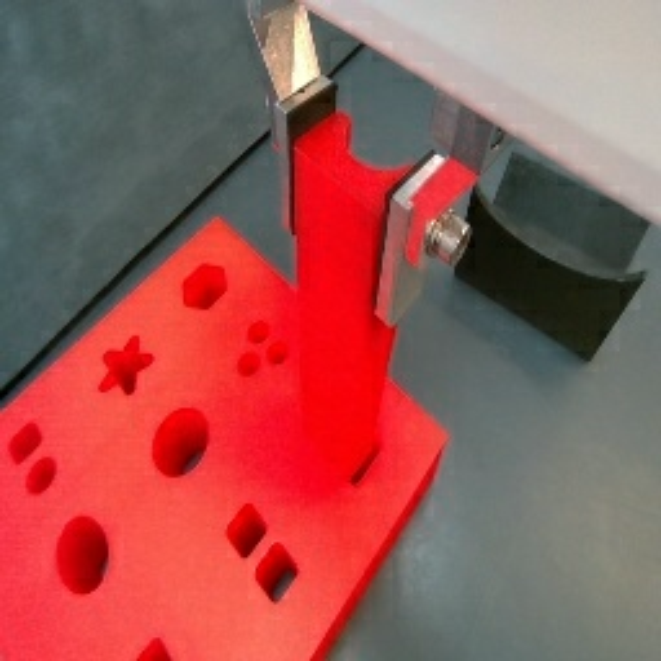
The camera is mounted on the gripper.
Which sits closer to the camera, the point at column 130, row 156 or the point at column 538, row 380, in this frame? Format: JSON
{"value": "point at column 538, row 380"}

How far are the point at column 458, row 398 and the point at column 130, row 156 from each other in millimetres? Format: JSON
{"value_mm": 342}

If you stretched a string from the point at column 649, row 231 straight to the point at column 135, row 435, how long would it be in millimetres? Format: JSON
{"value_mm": 447}

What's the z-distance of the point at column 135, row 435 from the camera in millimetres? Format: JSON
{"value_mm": 254}

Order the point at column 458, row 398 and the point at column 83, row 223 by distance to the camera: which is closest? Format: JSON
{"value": "point at column 458, row 398"}

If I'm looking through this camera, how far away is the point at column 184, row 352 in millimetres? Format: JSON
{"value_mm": 280}

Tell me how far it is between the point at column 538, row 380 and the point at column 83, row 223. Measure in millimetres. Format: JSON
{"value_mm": 400}

